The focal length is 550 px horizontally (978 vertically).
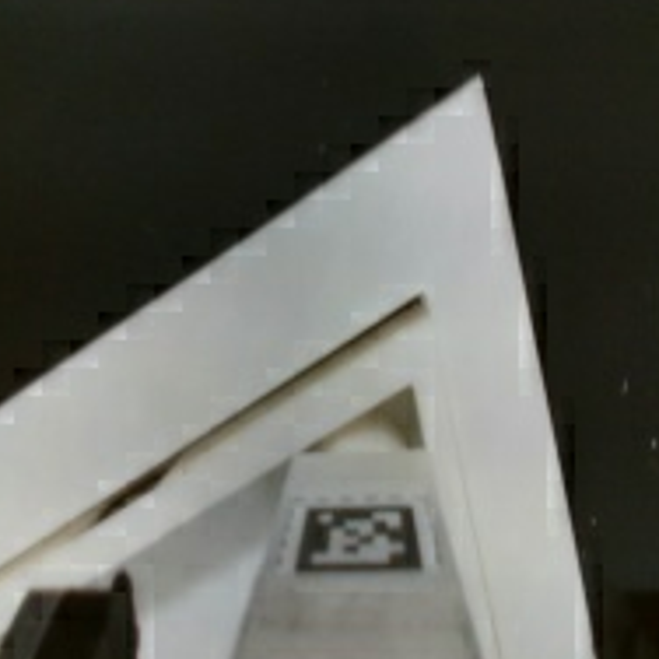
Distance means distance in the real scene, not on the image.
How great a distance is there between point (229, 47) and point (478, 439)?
9.0cm

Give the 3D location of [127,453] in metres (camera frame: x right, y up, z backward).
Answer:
(-0.050, -0.017, -0.138)

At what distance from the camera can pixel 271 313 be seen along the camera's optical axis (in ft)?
0.436

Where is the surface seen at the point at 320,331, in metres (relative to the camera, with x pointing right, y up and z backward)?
(-0.002, 0.000, -0.132)

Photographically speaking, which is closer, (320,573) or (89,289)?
(320,573)

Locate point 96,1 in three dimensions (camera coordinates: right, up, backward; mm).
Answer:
(-66, 52, -157)

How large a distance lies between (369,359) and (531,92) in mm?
63

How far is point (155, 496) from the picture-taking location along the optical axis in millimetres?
138

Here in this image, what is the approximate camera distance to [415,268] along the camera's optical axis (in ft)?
0.425

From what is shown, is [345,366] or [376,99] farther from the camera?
[376,99]

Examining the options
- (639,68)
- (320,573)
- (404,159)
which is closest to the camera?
(320,573)

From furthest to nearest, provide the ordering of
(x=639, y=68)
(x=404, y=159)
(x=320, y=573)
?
(x=639, y=68) → (x=404, y=159) → (x=320, y=573)

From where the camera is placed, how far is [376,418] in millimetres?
136

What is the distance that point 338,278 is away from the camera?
131 mm

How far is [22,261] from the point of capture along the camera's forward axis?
6.43 inches

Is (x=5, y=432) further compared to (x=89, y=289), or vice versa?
(x=89, y=289)

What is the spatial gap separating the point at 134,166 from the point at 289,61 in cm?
4.8

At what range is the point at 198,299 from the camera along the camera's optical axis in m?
0.134

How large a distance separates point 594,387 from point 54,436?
144 millimetres

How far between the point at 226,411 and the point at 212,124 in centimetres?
5.0

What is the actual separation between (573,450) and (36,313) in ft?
0.515

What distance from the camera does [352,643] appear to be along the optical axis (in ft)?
0.249

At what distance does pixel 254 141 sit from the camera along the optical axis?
15.7 cm
